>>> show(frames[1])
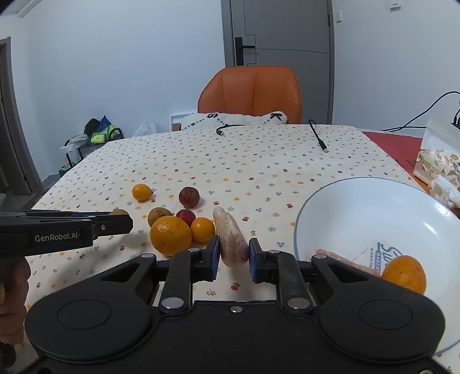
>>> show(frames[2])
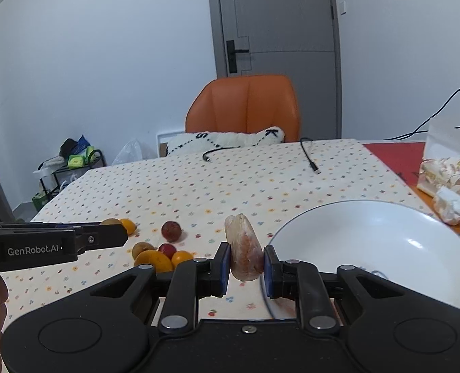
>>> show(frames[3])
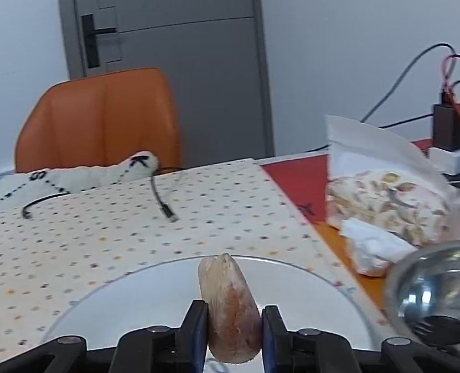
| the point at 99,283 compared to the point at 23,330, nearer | the point at 23,330 |
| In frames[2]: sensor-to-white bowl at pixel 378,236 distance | 0.24 m |
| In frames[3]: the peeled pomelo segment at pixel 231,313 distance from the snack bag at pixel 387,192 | 0.28 m |
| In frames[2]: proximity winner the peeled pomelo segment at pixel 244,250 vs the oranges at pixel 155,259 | the peeled pomelo segment |
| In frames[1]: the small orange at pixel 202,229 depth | 0.20 m |
